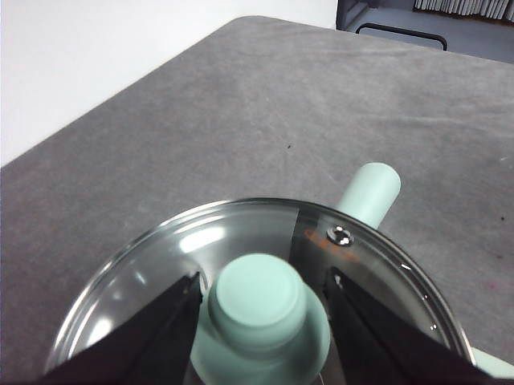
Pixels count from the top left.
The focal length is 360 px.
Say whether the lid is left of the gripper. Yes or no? no
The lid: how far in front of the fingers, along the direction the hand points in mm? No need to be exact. roughly 62 mm
